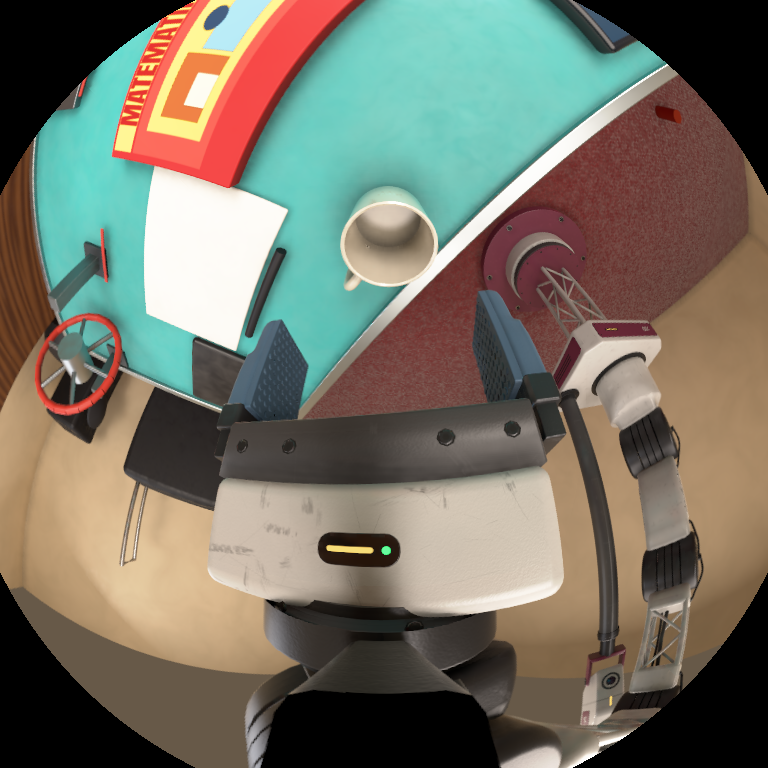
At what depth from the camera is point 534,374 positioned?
74mm

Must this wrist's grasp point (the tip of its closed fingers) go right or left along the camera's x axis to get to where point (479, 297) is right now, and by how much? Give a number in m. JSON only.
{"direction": "right", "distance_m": 0.044}

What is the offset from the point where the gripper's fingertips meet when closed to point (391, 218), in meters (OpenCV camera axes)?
(0.010, -0.168, 0.132)

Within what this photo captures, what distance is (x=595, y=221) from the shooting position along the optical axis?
73.1 centimetres

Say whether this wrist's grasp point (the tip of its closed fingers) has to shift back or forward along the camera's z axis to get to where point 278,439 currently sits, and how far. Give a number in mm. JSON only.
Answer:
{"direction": "back", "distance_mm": 58}

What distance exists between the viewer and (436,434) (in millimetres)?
64

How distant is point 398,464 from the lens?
0.061 metres

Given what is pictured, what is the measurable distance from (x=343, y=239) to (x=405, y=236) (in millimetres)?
114

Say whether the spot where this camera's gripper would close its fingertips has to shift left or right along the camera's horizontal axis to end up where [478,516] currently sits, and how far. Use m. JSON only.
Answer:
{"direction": "right", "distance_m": 0.022}

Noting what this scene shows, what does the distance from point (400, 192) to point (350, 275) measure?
11.0cm

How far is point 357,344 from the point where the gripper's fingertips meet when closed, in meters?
0.304

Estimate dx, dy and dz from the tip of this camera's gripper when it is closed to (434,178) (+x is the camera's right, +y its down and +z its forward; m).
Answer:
(0.058, -0.204, 0.093)

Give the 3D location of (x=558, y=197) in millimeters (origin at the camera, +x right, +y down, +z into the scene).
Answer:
(726, -775, 696)

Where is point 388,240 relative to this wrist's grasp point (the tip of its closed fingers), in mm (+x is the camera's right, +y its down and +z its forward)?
(7, -150, 156)

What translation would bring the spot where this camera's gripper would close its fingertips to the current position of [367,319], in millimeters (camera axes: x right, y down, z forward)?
(-25, -75, 270)

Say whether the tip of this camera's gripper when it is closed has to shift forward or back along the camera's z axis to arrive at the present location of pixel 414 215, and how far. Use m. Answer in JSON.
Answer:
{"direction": "forward", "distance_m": 0.128}

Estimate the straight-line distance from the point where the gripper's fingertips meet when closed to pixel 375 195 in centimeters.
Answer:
16.7

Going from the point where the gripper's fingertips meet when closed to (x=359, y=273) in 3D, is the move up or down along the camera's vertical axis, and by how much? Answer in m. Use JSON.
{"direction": "up", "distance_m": 0.080}

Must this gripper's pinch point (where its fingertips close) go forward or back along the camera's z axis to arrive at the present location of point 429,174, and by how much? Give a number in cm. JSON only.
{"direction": "forward", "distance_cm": 8.9}

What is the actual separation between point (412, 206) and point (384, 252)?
0.109 m
